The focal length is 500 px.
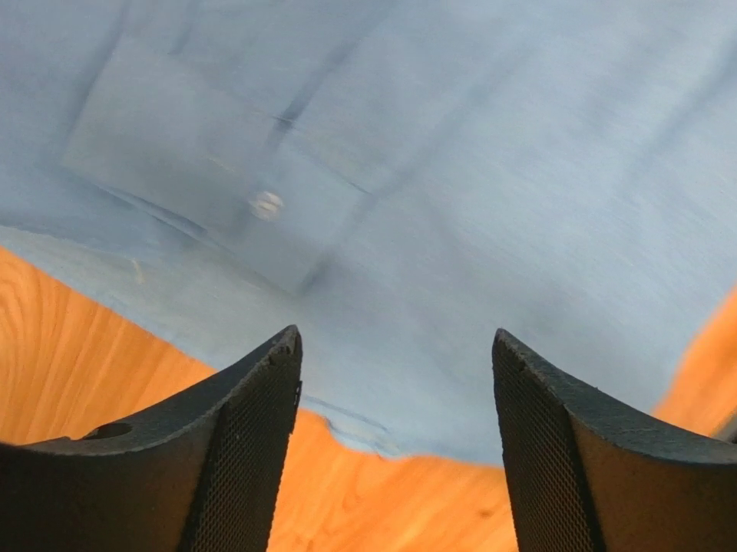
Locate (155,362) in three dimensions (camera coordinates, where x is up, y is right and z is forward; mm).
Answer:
(-43, -106, 256)

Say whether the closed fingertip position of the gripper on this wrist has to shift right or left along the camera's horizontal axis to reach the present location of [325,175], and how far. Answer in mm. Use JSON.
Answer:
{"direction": "left", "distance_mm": 27}

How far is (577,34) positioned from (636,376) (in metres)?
0.18

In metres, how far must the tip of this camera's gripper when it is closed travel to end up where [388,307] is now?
0.10

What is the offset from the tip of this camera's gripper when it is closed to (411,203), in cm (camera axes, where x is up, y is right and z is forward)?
(5.4, 1.2, 8.2)

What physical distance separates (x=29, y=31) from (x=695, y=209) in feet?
0.99

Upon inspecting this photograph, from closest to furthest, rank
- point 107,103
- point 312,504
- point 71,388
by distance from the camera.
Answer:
point 107,103 < point 71,388 < point 312,504

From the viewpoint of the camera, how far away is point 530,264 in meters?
0.24

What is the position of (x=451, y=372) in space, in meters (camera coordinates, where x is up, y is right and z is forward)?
(-0.052, 0.045, 0.265)

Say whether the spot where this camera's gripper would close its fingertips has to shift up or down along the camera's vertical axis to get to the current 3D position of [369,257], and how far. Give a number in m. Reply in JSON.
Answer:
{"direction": "up", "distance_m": 0.029}

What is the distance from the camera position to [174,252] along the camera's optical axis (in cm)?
23.5

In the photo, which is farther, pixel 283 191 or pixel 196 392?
pixel 283 191

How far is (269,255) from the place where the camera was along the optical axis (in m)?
0.24

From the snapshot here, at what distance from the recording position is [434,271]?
244 mm

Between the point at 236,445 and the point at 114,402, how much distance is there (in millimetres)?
206

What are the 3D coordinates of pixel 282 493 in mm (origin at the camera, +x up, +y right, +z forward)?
(-127, -49, 291)

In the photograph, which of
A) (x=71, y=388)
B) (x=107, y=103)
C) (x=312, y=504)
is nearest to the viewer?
(x=107, y=103)

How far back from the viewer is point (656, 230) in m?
0.24

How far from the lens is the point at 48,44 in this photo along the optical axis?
0.663ft

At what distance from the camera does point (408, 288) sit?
246 millimetres

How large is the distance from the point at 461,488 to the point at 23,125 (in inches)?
11.33

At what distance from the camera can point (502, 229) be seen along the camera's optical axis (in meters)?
0.24

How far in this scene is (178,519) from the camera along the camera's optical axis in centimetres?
6.8

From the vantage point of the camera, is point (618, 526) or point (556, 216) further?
point (556, 216)

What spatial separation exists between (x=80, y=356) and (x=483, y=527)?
0.25m

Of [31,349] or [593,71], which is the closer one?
[593,71]

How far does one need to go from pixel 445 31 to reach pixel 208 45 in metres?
0.10
